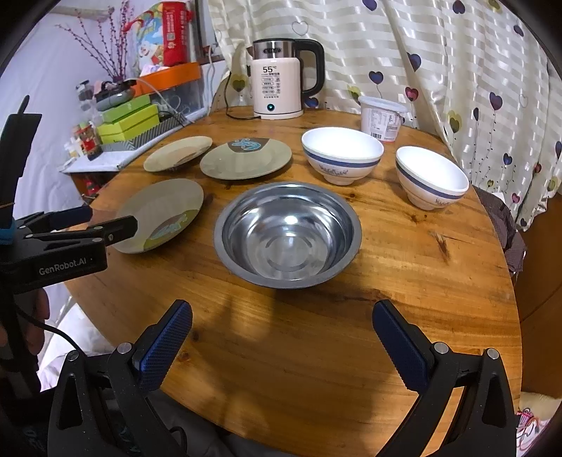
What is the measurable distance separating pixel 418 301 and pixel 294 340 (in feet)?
0.398

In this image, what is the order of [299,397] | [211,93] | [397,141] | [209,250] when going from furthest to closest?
[211,93] > [397,141] > [209,250] > [299,397]

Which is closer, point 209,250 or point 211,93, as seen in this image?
point 209,250

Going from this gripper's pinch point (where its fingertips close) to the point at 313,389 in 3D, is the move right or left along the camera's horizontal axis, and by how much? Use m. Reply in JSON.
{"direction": "right", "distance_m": 0.023}

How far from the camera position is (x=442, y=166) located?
0.795ft

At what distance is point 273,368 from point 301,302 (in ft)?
0.201

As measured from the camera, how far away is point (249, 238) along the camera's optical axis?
0.213 m

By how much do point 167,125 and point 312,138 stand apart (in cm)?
55.4

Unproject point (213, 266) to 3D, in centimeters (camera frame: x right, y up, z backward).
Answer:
(-6.7, -2.8, -20.8)

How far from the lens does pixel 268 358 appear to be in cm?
14.6

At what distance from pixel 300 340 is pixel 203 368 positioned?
0.081 m

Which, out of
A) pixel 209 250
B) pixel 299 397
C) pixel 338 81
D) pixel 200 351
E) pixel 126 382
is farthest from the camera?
pixel 338 81

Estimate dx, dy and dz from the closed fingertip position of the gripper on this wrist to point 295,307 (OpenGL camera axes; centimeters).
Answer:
(1.1, -2.2, -4.6)

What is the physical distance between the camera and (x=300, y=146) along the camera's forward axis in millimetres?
389

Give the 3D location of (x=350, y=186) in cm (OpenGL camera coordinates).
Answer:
(9.9, 7.3, -28.9)

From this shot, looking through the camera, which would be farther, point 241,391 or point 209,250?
point 209,250

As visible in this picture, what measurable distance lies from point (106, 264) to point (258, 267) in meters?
0.130

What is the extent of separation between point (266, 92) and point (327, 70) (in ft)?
0.696

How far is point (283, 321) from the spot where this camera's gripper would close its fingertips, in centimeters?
4.9

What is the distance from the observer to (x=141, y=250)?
208mm

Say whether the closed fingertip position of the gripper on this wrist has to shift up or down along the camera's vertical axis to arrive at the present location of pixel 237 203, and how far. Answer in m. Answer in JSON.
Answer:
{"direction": "up", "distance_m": 0.072}

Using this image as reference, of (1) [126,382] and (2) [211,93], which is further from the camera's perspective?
(2) [211,93]

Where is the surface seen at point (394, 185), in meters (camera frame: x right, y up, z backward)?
(0.175, 0.081, -0.292)

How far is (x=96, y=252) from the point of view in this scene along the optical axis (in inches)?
3.69

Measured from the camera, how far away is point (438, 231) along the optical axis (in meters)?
0.225

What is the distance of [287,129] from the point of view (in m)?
0.461

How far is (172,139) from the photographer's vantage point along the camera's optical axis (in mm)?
488
